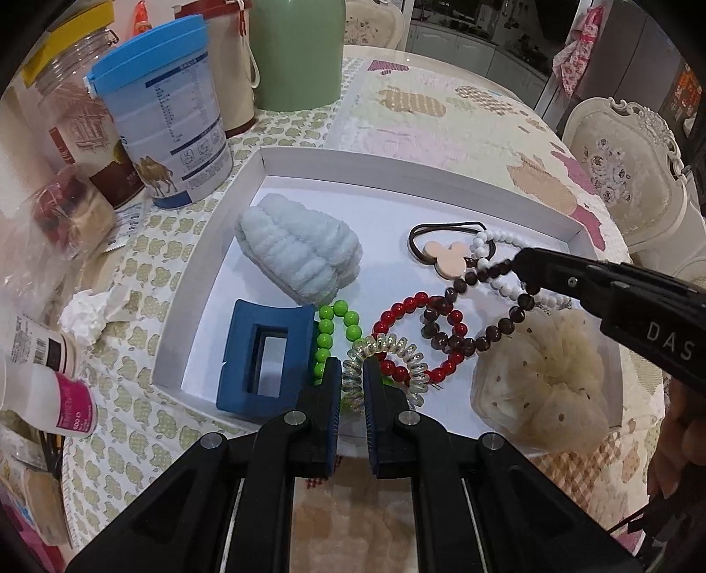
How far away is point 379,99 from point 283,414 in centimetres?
41.9

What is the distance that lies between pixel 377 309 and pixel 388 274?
0.028 m

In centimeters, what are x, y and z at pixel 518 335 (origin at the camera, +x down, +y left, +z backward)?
(2.5, -10.3, -14.6)

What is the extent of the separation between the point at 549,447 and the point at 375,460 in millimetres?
131

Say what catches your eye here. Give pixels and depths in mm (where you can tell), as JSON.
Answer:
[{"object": "red bead bracelet", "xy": [413, 337]}, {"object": "dark brown bead bracelet", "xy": [475, 318]}, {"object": "pale blue fluffy scrunchie", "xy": [300, 251], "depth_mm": 153}, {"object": "cream scrunchie", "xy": [543, 384], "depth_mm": 133}, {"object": "pink mouse-shaped hair tie", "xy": [444, 256]}, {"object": "clear spiral hair tie", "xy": [393, 357]}]

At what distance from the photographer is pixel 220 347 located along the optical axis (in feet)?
0.529

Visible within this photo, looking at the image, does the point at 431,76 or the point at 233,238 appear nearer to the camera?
the point at 233,238

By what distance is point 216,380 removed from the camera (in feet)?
0.498

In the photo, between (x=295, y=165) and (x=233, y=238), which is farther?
(x=295, y=165)

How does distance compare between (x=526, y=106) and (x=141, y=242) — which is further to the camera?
(x=526, y=106)

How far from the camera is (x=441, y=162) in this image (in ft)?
0.865

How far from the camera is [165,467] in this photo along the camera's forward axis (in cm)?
12.1

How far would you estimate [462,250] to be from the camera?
7.85 inches

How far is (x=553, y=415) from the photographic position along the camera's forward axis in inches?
4.58

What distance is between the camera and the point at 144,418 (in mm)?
133

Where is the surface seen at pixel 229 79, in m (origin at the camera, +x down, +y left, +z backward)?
(-0.224, 0.129, -0.192)

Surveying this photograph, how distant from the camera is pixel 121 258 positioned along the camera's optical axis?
18.5 centimetres

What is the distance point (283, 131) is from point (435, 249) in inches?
8.93
